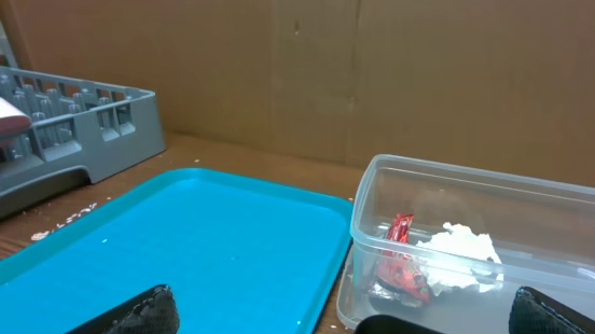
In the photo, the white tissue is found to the right of the gripper.
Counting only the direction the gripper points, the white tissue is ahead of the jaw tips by 9.7 inches.
